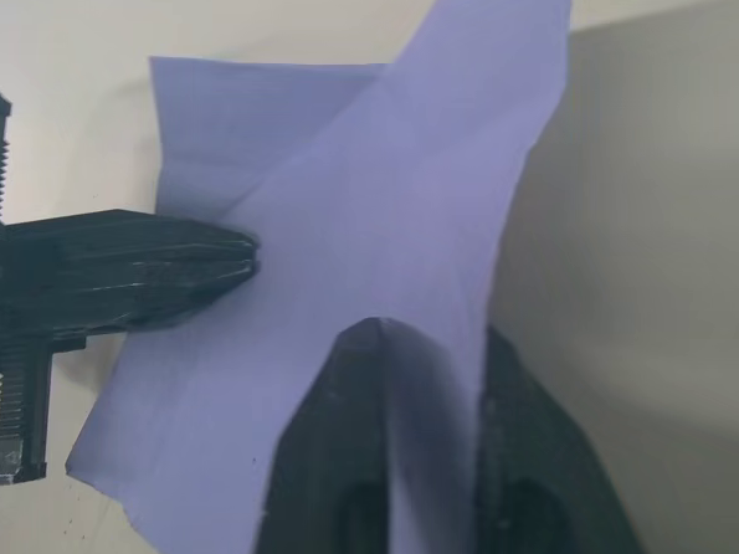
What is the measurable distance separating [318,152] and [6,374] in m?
0.112

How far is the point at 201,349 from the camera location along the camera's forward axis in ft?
0.479

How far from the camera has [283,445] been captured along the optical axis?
6.6cm

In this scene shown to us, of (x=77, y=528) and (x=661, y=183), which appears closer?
(x=661, y=183)

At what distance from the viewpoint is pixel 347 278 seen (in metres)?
0.118

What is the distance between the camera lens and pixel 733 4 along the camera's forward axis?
0.090 metres

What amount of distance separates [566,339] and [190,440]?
10.8cm

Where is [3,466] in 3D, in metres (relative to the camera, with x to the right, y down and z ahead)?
(-0.103, 0.053, 0.136)

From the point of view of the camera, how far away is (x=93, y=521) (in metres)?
0.159

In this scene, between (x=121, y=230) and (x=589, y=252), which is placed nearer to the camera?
(x=589, y=252)

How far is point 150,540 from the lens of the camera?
13.7 cm

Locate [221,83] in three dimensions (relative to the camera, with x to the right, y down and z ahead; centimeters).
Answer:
(-4.7, -6.2, 15.5)

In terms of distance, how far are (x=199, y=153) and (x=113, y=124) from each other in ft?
0.253

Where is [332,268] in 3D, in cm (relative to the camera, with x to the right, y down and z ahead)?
(-0.9, -0.2, 12.2)

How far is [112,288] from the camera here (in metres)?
0.140

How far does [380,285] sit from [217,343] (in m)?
0.060

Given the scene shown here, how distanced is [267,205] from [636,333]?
0.102 metres

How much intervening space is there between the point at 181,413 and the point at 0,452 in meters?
0.050

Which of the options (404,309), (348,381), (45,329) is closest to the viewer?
(348,381)

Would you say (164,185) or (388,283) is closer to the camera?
(388,283)

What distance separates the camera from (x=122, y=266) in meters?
0.140

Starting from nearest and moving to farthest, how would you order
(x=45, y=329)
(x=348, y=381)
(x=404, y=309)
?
(x=348, y=381)
(x=404, y=309)
(x=45, y=329)

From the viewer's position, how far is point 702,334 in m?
0.081
